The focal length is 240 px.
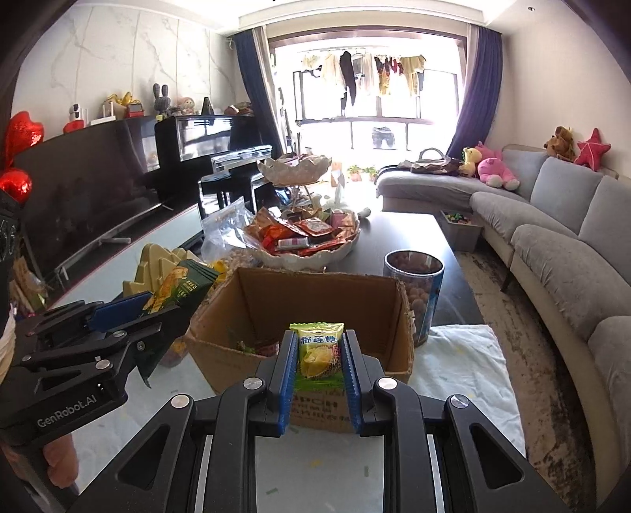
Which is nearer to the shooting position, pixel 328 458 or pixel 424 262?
pixel 328 458

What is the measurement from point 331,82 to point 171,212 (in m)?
2.688

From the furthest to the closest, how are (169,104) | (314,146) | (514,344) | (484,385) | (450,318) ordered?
1. (314,146)
2. (169,104)
3. (514,344)
4. (450,318)
5. (484,385)

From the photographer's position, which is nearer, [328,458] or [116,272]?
[328,458]

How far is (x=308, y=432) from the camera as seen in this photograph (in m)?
0.269

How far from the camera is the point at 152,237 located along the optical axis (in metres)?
1.209

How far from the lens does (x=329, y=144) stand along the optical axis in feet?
12.453

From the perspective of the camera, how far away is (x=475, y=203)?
1404 mm

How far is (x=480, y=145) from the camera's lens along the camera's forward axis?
74.23 inches

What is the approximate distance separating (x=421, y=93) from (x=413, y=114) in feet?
1.536

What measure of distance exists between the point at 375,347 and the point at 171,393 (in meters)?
0.345

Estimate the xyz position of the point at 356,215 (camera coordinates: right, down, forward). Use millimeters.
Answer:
(100, -151, 634)

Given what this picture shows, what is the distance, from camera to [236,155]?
173.4 cm

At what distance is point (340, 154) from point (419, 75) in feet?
6.255

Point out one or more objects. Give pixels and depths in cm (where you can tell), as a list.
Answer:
- open cardboard box (316, 308): 34.5 cm
- clear tub (418, 292)
- small yellow-green candy packet (318, 347): 11.1 cm
- snack bowl (308, 241): 53.9 cm

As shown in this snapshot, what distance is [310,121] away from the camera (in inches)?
143.16

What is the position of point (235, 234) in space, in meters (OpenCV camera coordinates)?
(-0.224, -0.097, 0.617)

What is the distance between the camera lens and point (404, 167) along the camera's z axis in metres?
1.944
